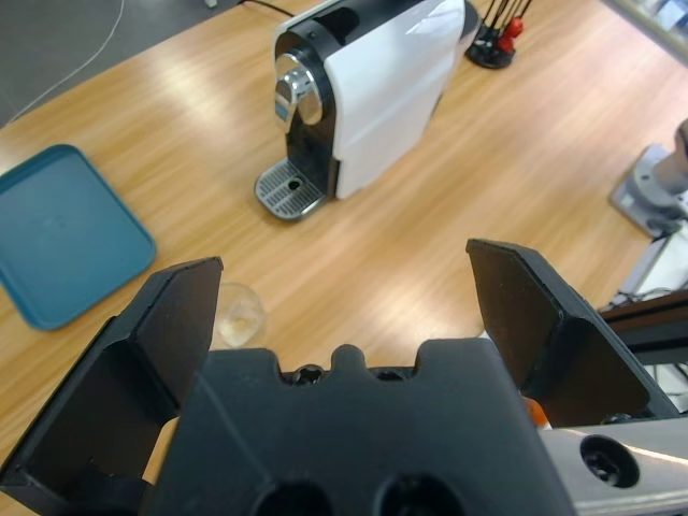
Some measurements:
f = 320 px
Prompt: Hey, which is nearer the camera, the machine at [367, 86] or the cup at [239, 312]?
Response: The machine is closer to the camera.

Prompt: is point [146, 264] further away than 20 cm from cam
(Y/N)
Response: Y

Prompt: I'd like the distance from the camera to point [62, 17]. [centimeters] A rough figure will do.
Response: Somewhere near 149 cm.

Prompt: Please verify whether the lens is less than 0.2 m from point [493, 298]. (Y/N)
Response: Y

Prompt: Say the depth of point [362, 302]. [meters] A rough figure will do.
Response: I'd estimate 0.43 m.

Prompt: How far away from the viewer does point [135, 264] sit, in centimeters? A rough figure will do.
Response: Looks like 41 cm.

